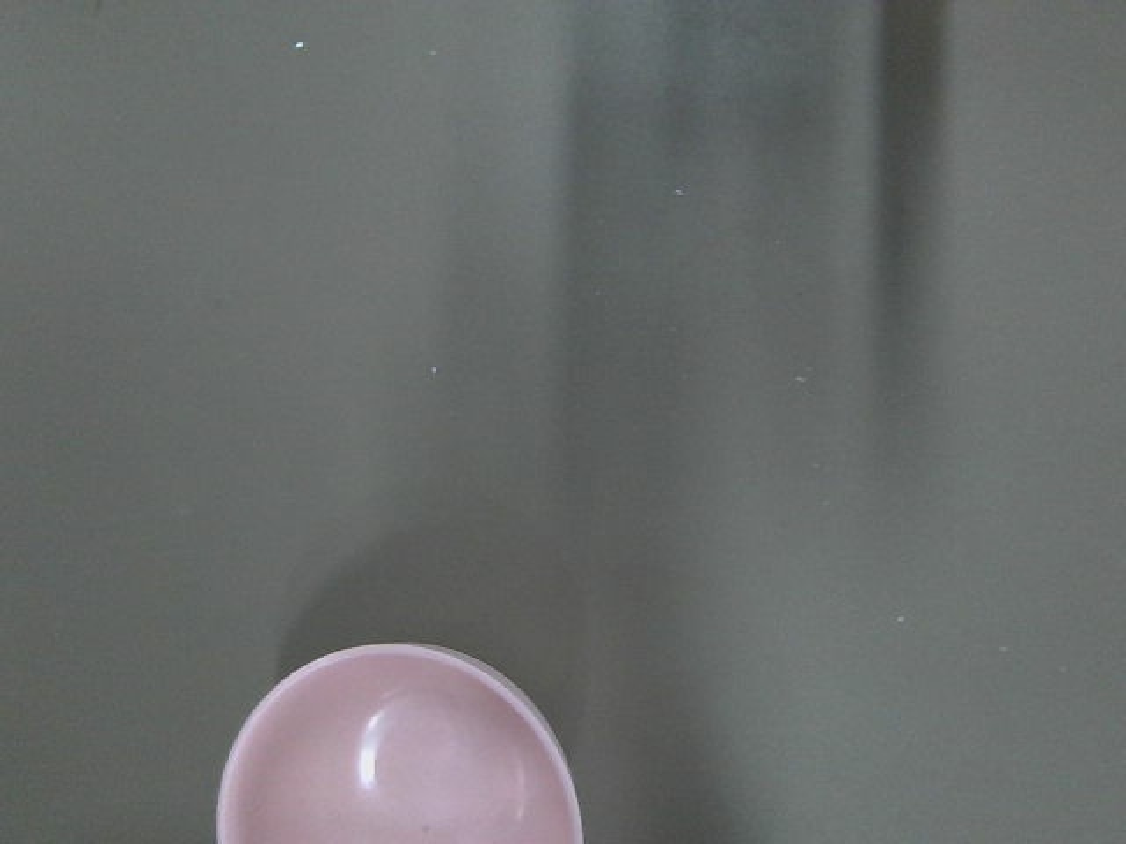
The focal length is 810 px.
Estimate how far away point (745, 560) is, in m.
0.326
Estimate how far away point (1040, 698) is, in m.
0.309
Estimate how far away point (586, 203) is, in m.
0.339
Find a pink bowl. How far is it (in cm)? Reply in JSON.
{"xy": [384, 742], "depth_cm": 33.1}
